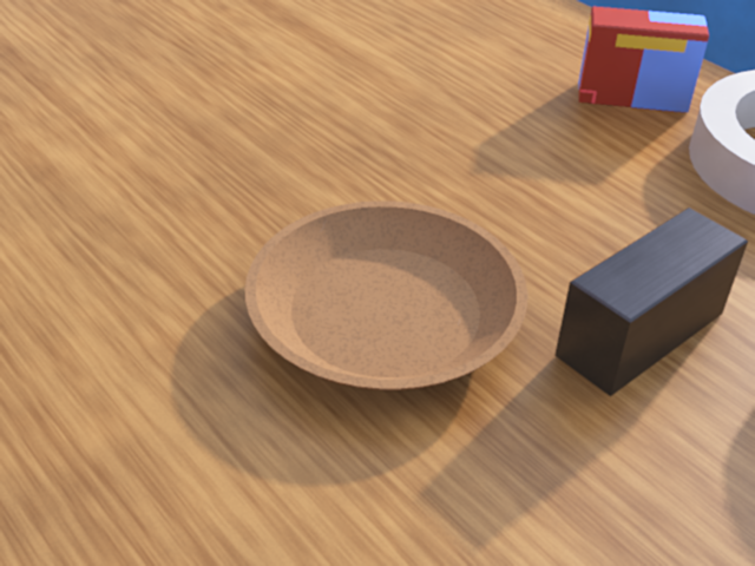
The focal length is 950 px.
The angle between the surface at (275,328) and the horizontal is 46 degrees.
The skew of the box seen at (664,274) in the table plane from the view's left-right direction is 40 degrees.
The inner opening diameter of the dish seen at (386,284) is 10.2 centimetres.
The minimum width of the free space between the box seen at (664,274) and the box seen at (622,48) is 14.2 centimetres.
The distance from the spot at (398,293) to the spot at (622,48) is 19.9 centimetres.
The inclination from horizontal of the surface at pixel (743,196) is 90 degrees.
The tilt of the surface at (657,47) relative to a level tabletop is 90 degrees.
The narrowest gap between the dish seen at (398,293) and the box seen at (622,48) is 14.5 centimetres.
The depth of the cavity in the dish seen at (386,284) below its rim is 1.3 centimetres.
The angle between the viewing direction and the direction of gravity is 49 degrees.
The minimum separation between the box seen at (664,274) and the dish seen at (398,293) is 1.4 centimetres.
